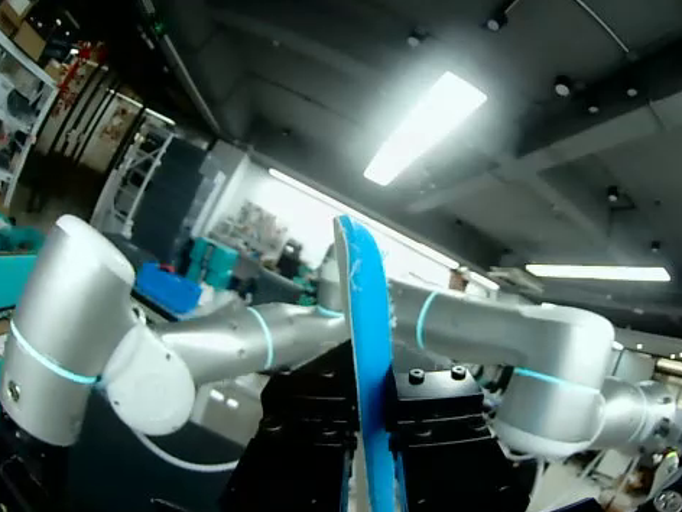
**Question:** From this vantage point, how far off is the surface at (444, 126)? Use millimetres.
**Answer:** 2030

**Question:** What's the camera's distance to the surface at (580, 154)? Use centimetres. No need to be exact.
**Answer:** 163

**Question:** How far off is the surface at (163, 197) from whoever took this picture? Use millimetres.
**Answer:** 1636

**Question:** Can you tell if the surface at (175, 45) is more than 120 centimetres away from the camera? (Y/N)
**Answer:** Y.

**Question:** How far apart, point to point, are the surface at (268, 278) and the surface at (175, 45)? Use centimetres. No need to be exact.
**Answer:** 309

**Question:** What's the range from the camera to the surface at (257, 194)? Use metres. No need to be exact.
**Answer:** 4.69

